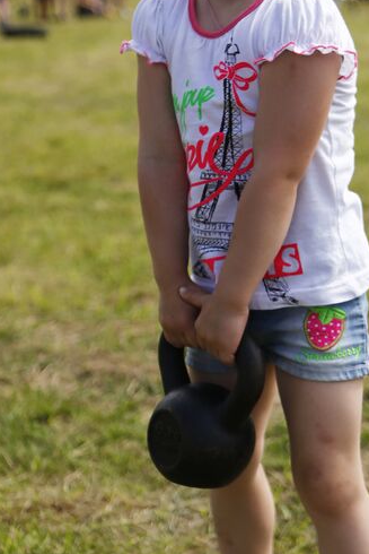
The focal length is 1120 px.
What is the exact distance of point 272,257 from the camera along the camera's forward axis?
6.26 feet

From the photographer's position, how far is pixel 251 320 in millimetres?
2063

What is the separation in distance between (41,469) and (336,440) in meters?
1.35

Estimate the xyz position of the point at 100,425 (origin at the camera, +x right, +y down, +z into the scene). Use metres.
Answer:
(-0.26, 0.46, 3.47)

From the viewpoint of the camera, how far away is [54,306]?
4.53 m

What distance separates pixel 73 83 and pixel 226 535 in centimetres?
874

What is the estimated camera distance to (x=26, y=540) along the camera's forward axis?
279 cm

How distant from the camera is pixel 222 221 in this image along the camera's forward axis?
2025 millimetres

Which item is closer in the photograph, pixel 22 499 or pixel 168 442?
pixel 168 442

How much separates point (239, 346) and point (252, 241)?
203 mm

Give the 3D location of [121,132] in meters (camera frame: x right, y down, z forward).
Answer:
(-0.46, -1.04, 8.15)

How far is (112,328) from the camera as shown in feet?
14.1

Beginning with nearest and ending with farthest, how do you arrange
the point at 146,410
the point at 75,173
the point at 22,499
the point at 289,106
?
the point at 289,106, the point at 22,499, the point at 146,410, the point at 75,173

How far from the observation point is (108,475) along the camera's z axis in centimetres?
316

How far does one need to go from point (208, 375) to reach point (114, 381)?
1.67 m

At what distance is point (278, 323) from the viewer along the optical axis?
203 cm

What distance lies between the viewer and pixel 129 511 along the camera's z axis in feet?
9.76

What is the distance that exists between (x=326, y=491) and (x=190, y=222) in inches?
22.1

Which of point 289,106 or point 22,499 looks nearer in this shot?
point 289,106

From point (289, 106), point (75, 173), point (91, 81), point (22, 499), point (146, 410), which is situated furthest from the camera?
point (91, 81)

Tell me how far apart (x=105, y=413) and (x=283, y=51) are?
193 centimetres

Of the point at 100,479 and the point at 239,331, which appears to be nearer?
the point at 239,331

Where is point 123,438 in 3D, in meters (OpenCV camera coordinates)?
(-0.18, 0.49, 3.39)
